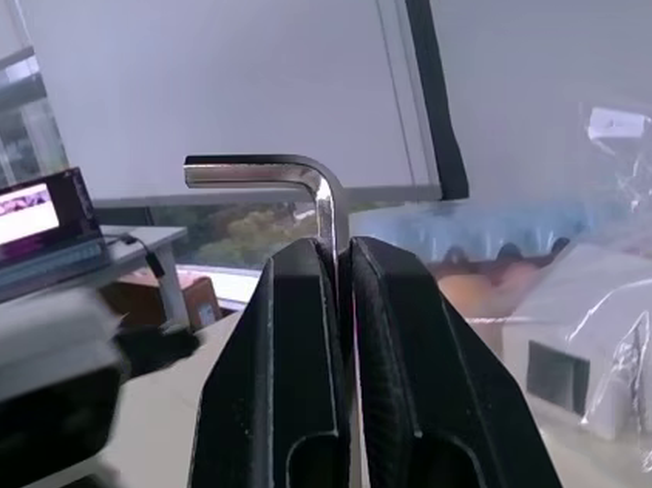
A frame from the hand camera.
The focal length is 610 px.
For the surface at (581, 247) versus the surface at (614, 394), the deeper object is the surface at (581, 247).
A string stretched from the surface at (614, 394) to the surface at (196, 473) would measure 37.5 cm.
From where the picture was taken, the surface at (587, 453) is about 37.1 cm away.
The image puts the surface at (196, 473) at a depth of 5.9 cm.
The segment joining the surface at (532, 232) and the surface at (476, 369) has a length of 49.1 cm.
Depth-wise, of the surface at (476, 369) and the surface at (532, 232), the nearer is the surface at (476, 369).
